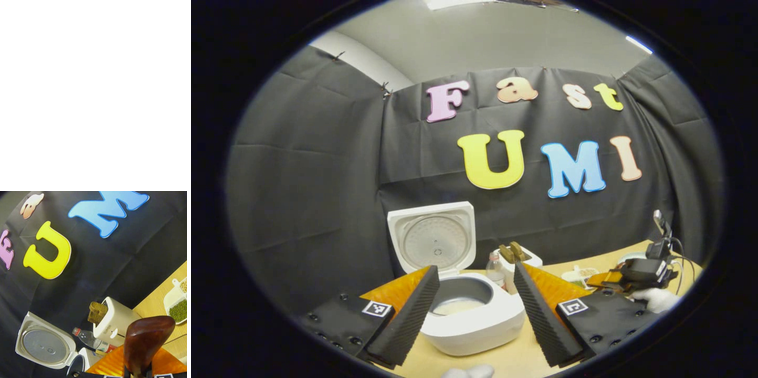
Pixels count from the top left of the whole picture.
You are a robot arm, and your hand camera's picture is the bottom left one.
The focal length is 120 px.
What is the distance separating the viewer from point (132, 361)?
0.229 ft

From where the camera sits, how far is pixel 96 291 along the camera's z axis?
641 millimetres

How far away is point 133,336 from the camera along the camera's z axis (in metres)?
0.06

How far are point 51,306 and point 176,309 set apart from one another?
0.70m

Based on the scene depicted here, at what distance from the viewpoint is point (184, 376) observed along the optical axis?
3.9 cm

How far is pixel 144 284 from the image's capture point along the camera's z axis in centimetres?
55.9

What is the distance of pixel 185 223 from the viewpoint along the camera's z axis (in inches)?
14.76

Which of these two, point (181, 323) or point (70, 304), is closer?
point (181, 323)

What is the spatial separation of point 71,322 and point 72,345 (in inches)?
15.58

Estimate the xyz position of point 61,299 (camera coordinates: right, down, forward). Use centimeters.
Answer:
(-20.1, 9.4, 71.2)

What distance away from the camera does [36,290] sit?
0.74m

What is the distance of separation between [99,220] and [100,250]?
6.71 inches

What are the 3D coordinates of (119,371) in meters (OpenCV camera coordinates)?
(0.013, 0.079, 0.072)

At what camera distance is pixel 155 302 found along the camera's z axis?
1.426ft

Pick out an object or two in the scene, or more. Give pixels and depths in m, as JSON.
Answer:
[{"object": "wooden spoon", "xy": [146, 341], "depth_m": 0.060}]

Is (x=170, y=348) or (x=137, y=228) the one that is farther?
(x=137, y=228)

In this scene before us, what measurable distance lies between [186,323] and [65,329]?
777 millimetres

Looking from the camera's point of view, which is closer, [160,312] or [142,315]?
[160,312]
